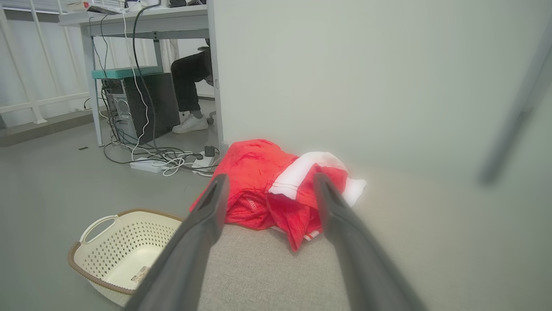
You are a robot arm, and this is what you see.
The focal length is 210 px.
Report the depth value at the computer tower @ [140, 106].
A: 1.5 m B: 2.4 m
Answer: A
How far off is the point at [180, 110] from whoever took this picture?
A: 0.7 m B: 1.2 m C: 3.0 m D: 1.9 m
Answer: D
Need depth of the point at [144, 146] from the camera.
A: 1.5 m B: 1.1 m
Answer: A
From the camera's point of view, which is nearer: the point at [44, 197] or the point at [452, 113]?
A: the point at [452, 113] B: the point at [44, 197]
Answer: A
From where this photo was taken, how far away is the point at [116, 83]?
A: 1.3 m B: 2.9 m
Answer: A
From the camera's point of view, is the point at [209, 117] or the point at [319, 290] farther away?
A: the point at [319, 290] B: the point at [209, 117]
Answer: B
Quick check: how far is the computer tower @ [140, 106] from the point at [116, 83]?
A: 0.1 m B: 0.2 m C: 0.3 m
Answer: B
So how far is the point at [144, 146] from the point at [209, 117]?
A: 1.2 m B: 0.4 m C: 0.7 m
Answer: C
